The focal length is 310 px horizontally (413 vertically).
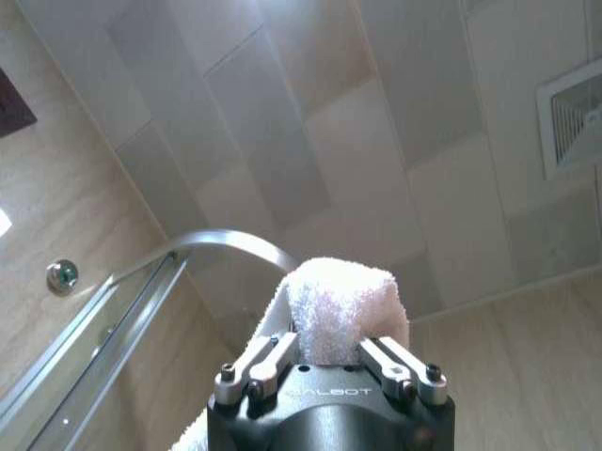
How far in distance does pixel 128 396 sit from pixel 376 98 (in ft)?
4.39

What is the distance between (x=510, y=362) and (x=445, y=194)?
0.54 m

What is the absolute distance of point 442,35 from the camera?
999 millimetres

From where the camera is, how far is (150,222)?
1.58m

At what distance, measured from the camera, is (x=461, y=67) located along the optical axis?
3.353 ft

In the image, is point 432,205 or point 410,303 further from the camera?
point 410,303

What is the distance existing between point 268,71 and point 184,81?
14.66 inches

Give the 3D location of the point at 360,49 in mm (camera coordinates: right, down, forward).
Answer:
(195, -472, 1071)

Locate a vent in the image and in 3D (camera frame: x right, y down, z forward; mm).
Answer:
(572, 117), at (885, -274, 1010)

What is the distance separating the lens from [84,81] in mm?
1364

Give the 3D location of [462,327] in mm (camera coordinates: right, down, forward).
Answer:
(691, 326, 1339)

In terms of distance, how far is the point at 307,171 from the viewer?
51.32 inches

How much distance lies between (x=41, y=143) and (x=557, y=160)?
6.452ft

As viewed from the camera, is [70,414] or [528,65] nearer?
[70,414]

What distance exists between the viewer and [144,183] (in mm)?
1525

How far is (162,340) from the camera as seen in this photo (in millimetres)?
1454

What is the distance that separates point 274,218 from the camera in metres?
1.43

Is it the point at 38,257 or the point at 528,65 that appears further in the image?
the point at 38,257
